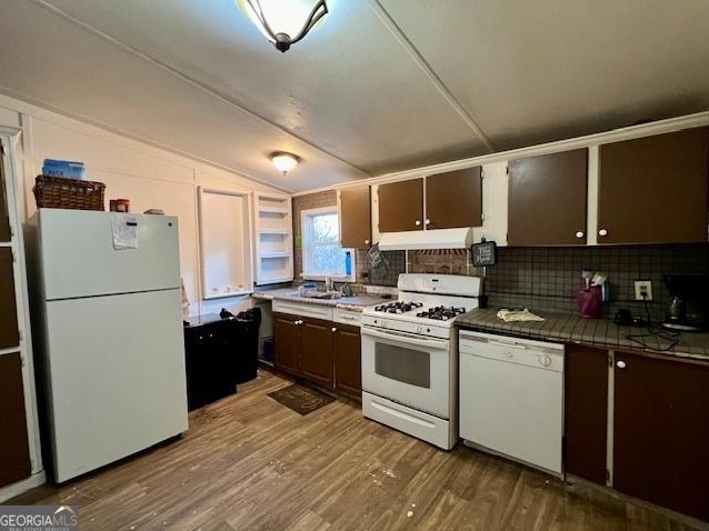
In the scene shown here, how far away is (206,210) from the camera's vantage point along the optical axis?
358cm

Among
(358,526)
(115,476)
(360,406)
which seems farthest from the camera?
(360,406)

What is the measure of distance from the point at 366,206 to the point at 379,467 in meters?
2.16

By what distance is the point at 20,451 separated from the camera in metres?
1.88

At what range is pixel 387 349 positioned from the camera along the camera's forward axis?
100 inches

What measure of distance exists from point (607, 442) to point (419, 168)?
231 centimetres

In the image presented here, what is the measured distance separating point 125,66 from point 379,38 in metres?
1.63

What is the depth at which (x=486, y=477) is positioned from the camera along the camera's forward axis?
6.58ft

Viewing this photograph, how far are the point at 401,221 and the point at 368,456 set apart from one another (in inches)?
73.1

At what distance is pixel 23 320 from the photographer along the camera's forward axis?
1889 millimetres

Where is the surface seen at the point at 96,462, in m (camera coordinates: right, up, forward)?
(-1.64, -1.26, 2.05)

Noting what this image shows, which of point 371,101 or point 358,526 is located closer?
point 358,526

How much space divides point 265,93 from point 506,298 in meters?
2.37

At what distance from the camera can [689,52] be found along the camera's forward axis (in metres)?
1.48

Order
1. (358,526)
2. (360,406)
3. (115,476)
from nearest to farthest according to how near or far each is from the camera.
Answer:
(358,526), (115,476), (360,406)

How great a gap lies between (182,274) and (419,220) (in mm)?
2471

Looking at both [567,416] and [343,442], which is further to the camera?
[343,442]

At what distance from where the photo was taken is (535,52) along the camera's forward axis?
158cm

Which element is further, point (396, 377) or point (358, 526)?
point (396, 377)

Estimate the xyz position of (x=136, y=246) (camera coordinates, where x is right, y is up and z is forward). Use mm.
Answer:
(-1488, 133, 2190)

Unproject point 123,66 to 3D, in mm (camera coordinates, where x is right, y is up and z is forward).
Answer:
(-1450, 1255, 2019)

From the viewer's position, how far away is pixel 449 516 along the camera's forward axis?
5.63ft

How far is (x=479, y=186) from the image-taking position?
2.41m
